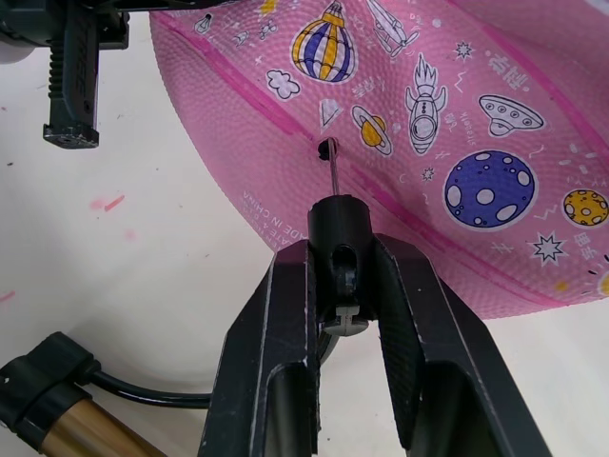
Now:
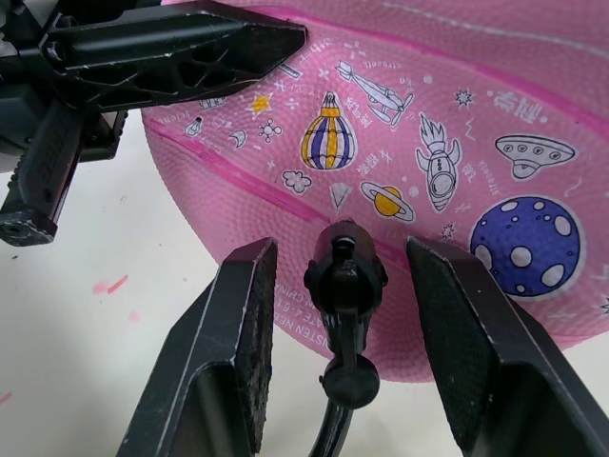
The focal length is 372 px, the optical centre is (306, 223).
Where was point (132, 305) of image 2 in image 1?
[130, 223]
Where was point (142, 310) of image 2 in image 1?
[139, 229]
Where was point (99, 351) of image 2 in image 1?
[98, 264]
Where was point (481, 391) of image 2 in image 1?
on the gripper
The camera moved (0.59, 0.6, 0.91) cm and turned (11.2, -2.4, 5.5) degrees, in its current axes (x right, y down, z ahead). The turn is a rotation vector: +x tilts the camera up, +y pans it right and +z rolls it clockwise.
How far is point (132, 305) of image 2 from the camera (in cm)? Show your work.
In image 1: (130, 223)
Lens distortion: small
Without the rotation = (130, 223) rotated by (-11.2, 2.4, -5.5) degrees = (149, 312)
Parallax in x = 149 − 132 = 17 px
Pixels from centre = 149 − 306 = -157 px
Depth = (focal length × move right − pixels from centre × move ahead) ÷ parallax = (372 × 0.59 − (-157) × 0.91) ÷ 17 = (219.48 − (-142.87)) ÷ 17 = 362.35 ÷ 17 = 21.3 cm
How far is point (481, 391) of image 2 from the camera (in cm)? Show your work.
In image 1: it moves with the camera, so can't triangulate
Depth by eye ≈ 6.2 cm
